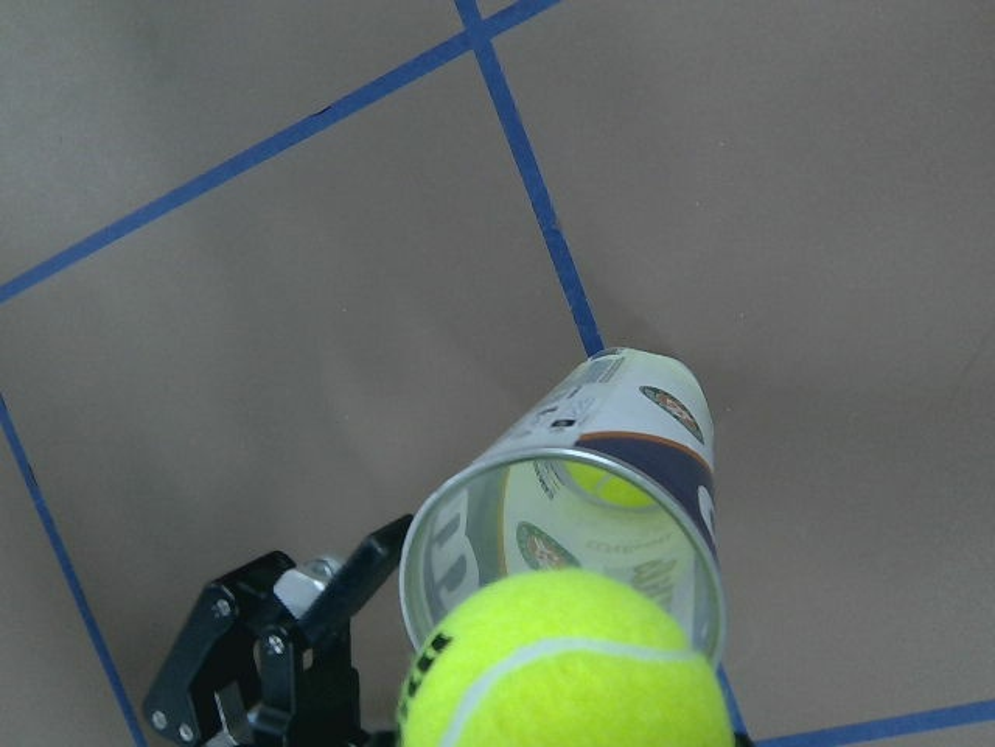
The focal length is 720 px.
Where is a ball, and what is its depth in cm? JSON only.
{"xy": [554, 657], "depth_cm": 12.7}
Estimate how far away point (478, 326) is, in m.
0.388
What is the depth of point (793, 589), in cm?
36.2
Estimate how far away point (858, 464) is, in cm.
34.5
